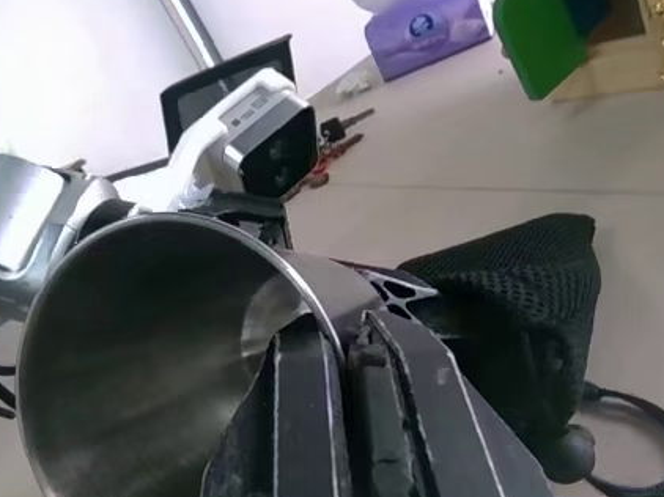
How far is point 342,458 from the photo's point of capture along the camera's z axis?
6.2cm

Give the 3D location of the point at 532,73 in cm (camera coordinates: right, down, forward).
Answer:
(11.6, -10.2, 37.5)

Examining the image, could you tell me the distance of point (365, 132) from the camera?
1.909 feet

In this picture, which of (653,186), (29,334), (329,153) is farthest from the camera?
(329,153)

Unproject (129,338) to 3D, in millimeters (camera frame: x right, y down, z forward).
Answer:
(-44, 20, 131)

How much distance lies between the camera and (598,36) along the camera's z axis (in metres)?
0.38

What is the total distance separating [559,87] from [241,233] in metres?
0.38

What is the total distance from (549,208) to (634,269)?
74mm

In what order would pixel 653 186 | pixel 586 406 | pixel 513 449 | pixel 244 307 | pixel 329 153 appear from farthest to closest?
pixel 329 153 > pixel 653 186 > pixel 586 406 > pixel 244 307 > pixel 513 449

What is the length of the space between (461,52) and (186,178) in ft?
1.63

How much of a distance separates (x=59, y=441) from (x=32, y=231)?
0.12 m

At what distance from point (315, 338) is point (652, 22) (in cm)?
33.1

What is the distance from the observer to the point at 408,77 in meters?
0.66

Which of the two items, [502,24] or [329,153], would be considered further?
[329,153]

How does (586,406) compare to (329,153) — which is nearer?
(586,406)

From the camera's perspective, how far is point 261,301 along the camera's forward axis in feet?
0.51

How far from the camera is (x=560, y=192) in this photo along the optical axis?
13.24 inches

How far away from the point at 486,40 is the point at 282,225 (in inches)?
19.34

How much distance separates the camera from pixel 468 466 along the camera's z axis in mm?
63

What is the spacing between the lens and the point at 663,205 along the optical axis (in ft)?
0.94

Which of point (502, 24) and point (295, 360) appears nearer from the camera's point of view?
point (295, 360)

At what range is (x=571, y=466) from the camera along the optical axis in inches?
7.10

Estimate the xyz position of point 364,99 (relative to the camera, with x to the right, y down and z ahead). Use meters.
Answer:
(0.033, -0.157, 0.670)
